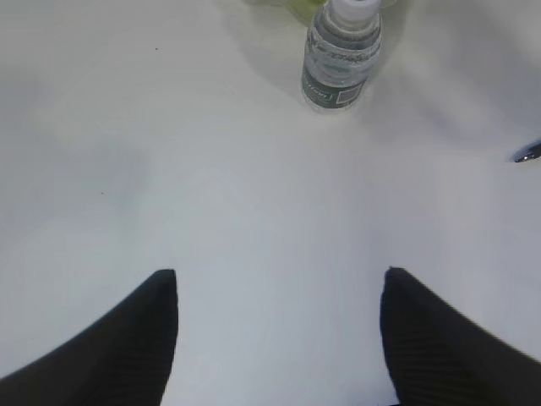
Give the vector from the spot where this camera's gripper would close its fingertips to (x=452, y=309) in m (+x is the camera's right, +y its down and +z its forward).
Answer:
(0.038, -0.005, -0.028)

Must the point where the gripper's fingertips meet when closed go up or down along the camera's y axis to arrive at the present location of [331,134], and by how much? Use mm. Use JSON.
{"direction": "up", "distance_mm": 88}

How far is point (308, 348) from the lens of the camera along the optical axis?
398 mm

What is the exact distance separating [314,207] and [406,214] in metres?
0.091

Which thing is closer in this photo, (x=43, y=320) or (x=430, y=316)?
(x=430, y=316)

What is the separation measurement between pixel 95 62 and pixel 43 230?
0.185 metres

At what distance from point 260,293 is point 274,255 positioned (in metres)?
0.040

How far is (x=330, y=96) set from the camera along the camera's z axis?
37.4 centimetres

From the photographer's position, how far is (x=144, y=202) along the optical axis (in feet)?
1.395

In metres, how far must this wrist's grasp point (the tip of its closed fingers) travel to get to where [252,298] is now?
0.296

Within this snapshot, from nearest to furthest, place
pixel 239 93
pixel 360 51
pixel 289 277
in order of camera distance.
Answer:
pixel 360 51
pixel 289 277
pixel 239 93

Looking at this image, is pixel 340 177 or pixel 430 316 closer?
pixel 430 316

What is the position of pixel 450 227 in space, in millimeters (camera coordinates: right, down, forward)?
(175, 36, 409)

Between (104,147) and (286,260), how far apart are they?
8.74 inches

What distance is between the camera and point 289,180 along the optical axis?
42.2 cm

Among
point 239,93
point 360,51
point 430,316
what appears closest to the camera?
point 430,316

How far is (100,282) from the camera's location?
0.415 m

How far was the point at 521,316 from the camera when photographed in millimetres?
394

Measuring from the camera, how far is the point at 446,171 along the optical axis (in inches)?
16.42

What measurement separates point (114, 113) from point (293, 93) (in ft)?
0.622

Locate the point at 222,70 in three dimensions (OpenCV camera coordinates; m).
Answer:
(-0.052, -0.127, 0.442)

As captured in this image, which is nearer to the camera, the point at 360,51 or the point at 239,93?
the point at 360,51

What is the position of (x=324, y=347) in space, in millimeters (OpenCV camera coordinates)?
(50, 150, 398)

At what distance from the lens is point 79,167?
43.3 centimetres

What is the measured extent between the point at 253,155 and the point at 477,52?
254 millimetres

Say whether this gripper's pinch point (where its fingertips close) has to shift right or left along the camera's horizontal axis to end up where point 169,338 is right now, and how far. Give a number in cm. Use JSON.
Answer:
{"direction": "left", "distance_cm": 2.9}

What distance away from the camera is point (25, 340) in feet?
1.346
